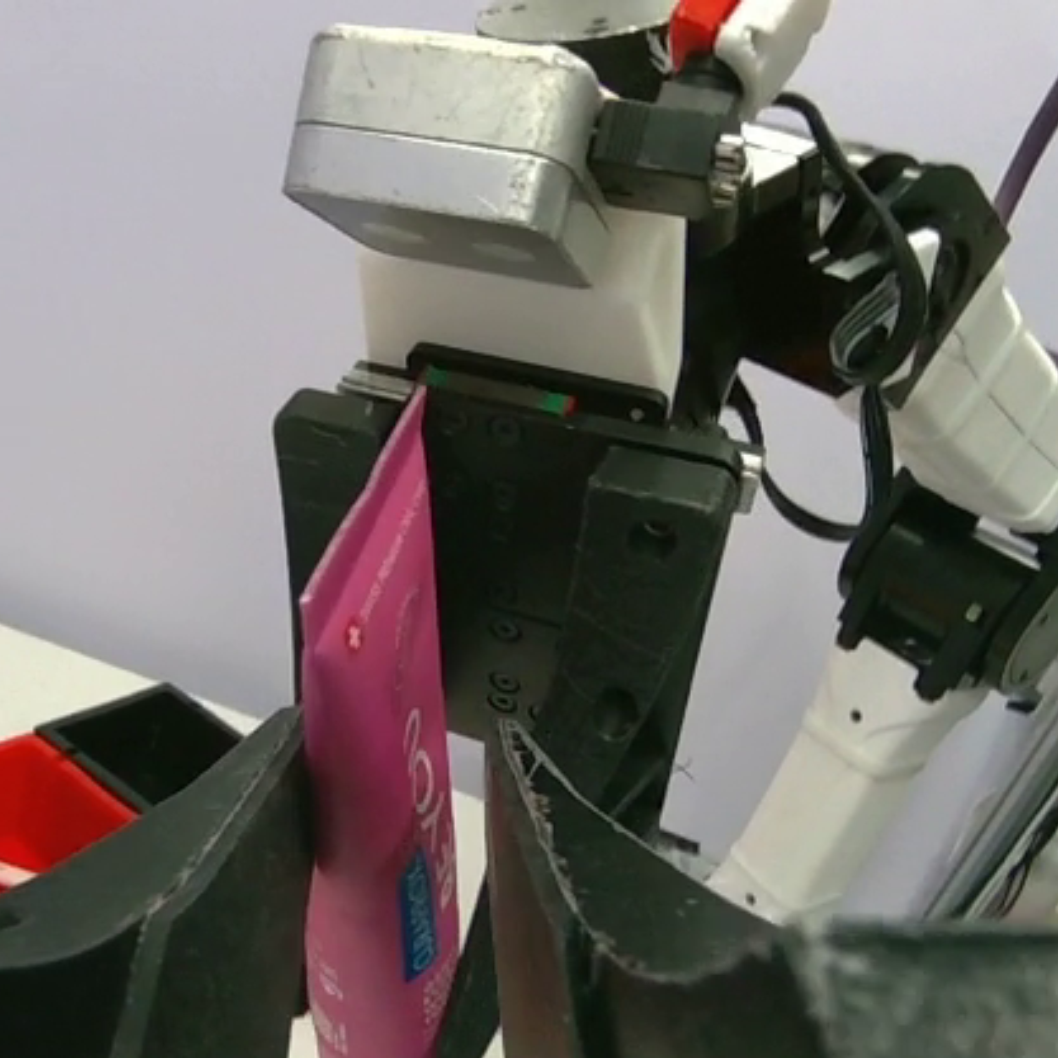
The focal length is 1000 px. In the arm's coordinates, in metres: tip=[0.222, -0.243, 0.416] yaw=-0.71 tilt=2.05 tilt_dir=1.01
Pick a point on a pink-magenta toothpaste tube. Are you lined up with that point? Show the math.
Pink-magenta toothpaste tube: pixel (381, 914)
Where the gripper would land, going straight down: (397, 735)
Error right in the image: about 0.004 m
Error up in the image: about -0.010 m
Image right, in the arm's axes = (cos(yaw), sin(yaw)) = (cos(-0.71), sin(-0.71)) = (0.758, -0.652)
Image up, in the arm's axes = (-sin(yaw), cos(yaw)) = (0.652, 0.758)
Move = error right * image right + error up * image up = 0.004 * (0.758, -0.652) + (-0.010) * (0.652, 0.758) = (-0.003, -0.010) m
Goal = tip + move = (0.222, -0.243) + (-0.003, -0.010) = (0.219, -0.253) m
Length of the move = sqrt((-0.003)^2 + (-0.010)^2) = 0.010 m
Lined up (within 0.02 m)? 0.010 < 0.02, so yes
